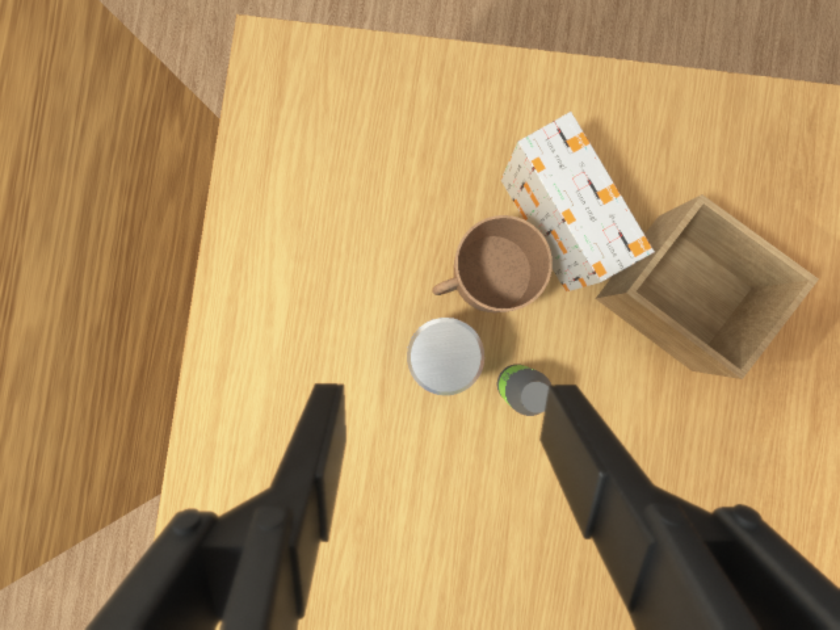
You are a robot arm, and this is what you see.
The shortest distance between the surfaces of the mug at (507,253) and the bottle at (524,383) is 6.2 centimeters.
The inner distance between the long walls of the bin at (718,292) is 11.1 centimeters.
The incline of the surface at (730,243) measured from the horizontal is 90 deg.
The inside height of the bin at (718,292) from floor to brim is 7.7 centimeters.
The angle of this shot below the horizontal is 87 deg.
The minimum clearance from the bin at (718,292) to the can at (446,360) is 15.4 centimeters.
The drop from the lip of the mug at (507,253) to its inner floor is 7.8 centimeters.
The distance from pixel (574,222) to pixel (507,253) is 11.6 centimeters.
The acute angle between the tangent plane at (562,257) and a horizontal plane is 90 deg.
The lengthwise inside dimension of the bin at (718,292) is 12.6 centimeters.
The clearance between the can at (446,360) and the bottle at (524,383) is 3.5 centimeters.
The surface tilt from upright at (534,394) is 90 deg.
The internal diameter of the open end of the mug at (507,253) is 9.2 centimeters.
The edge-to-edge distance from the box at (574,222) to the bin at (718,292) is 0.9 centimeters.
